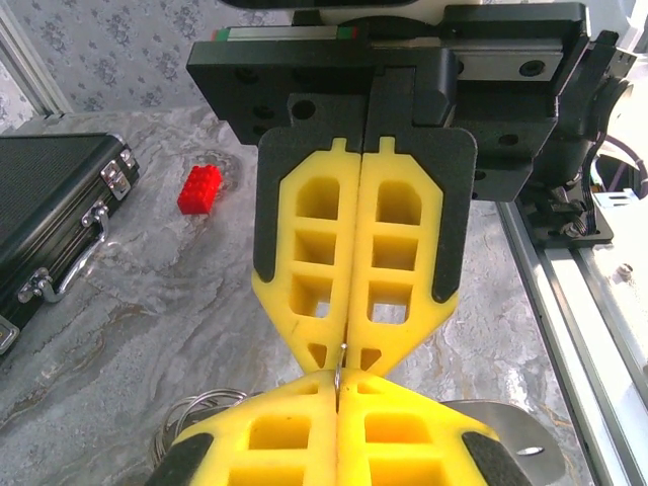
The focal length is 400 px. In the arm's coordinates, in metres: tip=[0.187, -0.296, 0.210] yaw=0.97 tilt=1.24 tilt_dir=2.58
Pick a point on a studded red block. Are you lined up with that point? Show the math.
Studded red block: at (196, 197)
Going straight down, the gripper lands: below the picture
Error right in the picture ≈ -0.171 m
Error up in the picture ≈ 0.302 m
Picture right, in the arm's axes = (cos(yaw), sin(yaw)) = (cos(0.97), sin(0.97)) = (0.565, 0.825)
Picture up, in the arm's axes = (-sin(yaw), cos(yaw)) = (-0.825, 0.565)
Move = error right × picture right + error up × picture up = -0.171 × (0.565, 0.825) + 0.302 × (-0.825, 0.565) = (-0.346, 0.030) m
Target = tip + move = (0.187, -0.296) + (-0.346, 0.030) = (-0.159, -0.266) m
Distance to move = √((-0.346)² + 0.030²) = 0.347 m
Lined up (within 0.02 m)? 0.347 ≥ 0.02, so no
